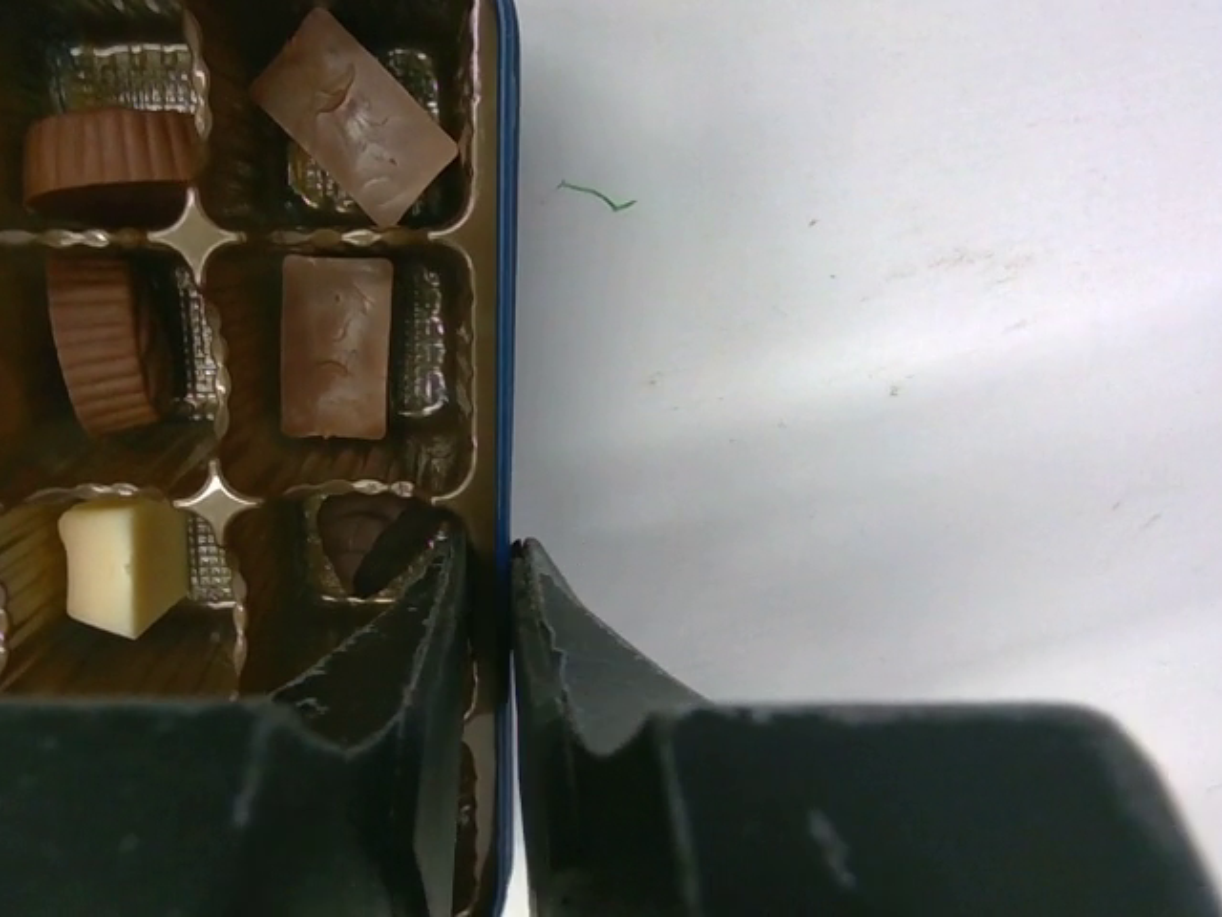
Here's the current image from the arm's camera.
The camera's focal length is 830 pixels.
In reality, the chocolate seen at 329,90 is 20 mm wide.
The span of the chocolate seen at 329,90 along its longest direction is 34 mm.
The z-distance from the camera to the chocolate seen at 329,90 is 148 mm.
